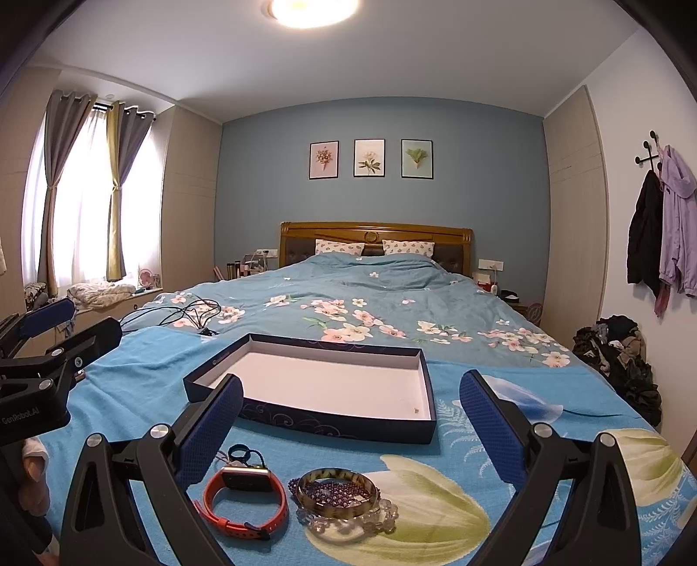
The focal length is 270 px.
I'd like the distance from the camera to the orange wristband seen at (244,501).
6.2 inches
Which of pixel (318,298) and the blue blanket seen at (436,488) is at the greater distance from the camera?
pixel (318,298)
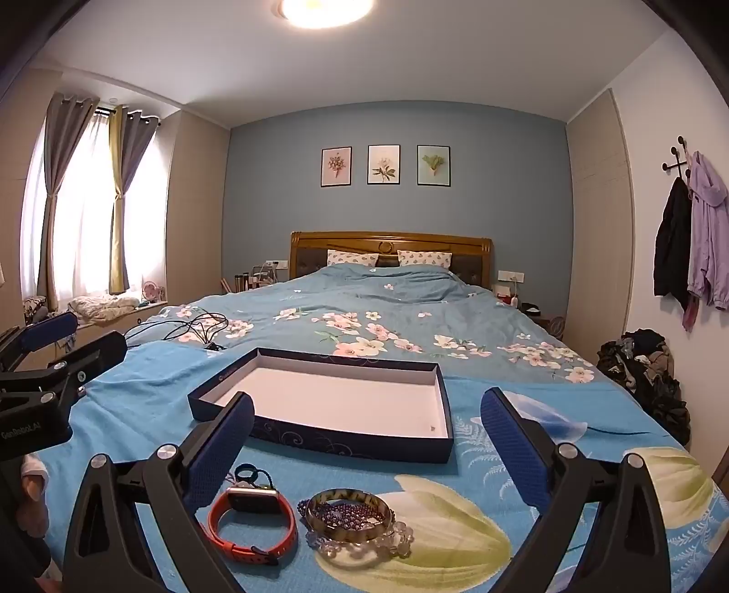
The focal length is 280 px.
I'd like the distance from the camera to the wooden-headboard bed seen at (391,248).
91.2 inches
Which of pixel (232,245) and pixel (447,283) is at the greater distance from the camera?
pixel (232,245)
